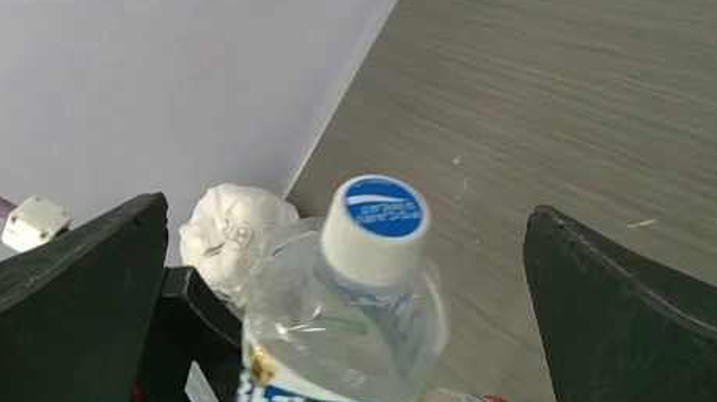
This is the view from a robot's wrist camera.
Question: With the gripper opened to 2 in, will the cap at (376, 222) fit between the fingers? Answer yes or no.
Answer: Yes

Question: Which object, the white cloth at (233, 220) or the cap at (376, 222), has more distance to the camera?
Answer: The white cloth

